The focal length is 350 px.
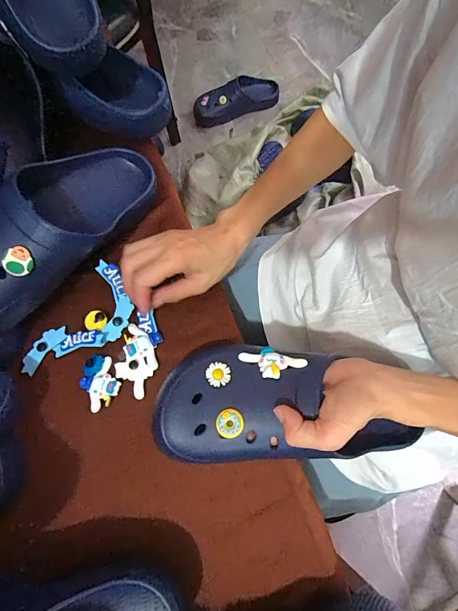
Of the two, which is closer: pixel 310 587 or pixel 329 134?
pixel 310 587

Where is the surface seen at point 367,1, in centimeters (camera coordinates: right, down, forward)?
(56.2, -122.7, 138.5)

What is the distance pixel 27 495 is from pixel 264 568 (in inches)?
9.52

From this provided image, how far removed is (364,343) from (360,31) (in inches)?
61.21

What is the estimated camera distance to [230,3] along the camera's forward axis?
4.667 ft

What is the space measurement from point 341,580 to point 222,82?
1.48m

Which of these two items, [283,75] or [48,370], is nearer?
[48,370]

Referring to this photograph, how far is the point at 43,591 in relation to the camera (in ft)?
0.97

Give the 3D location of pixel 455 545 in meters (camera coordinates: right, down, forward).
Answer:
(0.599, 0.633, 0.906)

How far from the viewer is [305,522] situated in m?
0.36

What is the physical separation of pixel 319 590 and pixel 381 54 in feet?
1.63

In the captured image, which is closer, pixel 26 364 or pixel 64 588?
pixel 64 588

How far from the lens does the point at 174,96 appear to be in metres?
1.27

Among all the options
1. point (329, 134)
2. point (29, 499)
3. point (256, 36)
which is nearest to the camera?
point (29, 499)

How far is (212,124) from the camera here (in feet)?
4.09

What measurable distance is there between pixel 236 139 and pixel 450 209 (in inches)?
40.23

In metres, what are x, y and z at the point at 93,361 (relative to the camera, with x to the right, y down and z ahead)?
(-0.150, 0.062, 0.390)

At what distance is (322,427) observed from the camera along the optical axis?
26.5cm

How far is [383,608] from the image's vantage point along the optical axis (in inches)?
11.98

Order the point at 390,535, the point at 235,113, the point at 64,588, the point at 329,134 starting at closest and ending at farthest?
the point at 64,588 → the point at 329,134 → the point at 390,535 → the point at 235,113

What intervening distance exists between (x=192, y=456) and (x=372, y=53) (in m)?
0.41

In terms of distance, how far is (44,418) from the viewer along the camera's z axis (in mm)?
386

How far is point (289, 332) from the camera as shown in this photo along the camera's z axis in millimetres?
484
